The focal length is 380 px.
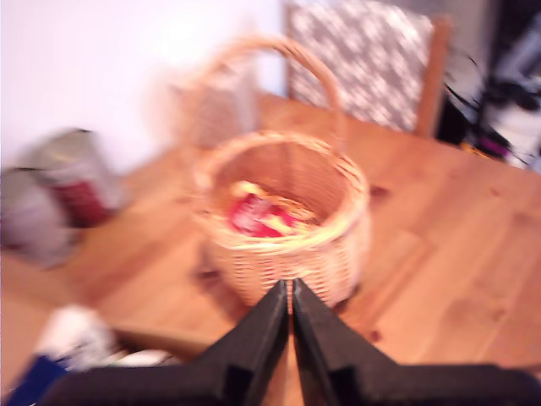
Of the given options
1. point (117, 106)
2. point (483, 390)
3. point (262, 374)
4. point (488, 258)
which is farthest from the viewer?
point (117, 106)

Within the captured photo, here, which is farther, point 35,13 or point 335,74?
point 335,74

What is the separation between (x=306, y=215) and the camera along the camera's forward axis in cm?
51.7

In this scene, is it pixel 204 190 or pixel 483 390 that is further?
pixel 204 190

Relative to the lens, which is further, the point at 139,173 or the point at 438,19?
the point at 139,173

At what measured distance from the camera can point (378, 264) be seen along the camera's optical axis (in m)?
0.466

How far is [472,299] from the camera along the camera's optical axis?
1.360 ft

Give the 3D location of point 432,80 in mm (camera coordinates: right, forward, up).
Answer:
(236, 582, 192)

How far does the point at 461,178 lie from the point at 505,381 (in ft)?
1.830

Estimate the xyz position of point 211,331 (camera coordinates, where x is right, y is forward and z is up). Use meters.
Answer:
(-0.073, 0.433, -0.139)

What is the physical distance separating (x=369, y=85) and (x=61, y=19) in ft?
1.576

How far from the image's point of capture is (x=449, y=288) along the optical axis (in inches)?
16.86

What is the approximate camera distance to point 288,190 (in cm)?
54.0

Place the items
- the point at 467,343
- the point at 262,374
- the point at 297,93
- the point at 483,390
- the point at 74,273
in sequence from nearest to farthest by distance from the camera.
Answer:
the point at 483,390
the point at 262,374
the point at 467,343
the point at 74,273
the point at 297,93

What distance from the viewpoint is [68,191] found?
1.835 feet

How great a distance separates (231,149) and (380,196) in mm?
226

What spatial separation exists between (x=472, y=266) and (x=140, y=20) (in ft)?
1.945

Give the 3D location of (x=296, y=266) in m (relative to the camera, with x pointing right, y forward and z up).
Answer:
(0.019, 0.362, -0.055)

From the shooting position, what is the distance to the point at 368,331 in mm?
404

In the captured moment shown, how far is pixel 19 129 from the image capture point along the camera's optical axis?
556mm

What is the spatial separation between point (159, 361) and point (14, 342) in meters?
0.143

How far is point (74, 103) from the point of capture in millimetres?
592

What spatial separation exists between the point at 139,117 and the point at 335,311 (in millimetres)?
477
